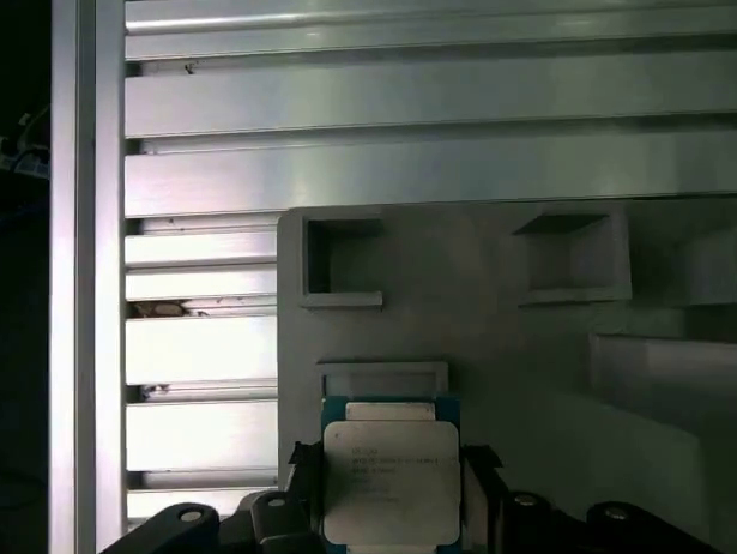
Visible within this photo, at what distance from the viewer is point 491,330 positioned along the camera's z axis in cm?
21.5

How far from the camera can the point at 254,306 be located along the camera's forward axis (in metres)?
0.23

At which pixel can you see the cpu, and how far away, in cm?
(390, 487), 14.1 cm

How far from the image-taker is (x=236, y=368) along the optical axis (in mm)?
221

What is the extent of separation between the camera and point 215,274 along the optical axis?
225 millimetres

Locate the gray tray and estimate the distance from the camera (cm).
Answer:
(520, 384), 21.3 cm

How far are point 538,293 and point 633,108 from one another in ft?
0.37

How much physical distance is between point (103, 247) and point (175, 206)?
4.0cm

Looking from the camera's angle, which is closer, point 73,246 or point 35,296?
point 73,246

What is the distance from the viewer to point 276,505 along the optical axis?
0.344 feet

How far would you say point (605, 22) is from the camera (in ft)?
0.77

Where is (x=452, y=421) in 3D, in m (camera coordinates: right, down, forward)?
(0.027, 0.046, 0.150)

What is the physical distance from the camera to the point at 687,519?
0.21 meters

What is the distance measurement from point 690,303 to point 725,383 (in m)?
0.08

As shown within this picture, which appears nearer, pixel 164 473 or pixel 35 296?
pixel 164 473

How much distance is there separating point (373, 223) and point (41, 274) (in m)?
1.12

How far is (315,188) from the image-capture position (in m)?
0.23

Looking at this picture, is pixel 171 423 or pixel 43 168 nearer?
pixel 171 423

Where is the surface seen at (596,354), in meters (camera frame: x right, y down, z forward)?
(0.102, 0.034, 0.211)
